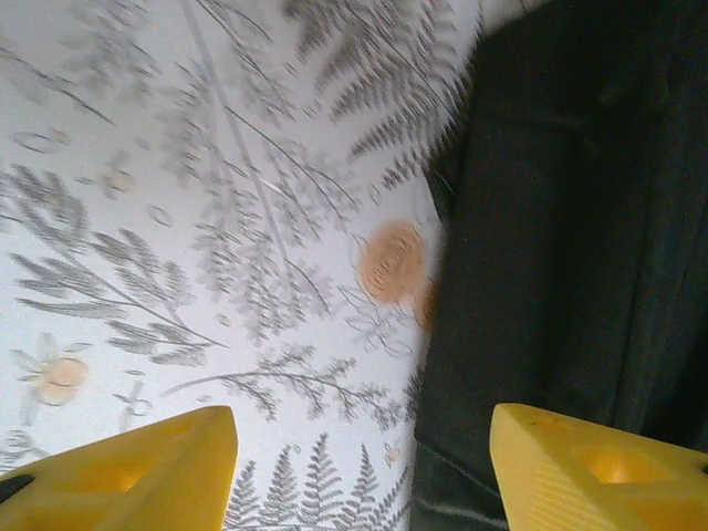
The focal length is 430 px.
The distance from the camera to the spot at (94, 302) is 144 millimetres.
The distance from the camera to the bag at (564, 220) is 183 millimetres.
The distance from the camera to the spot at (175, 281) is 157 millimetres.
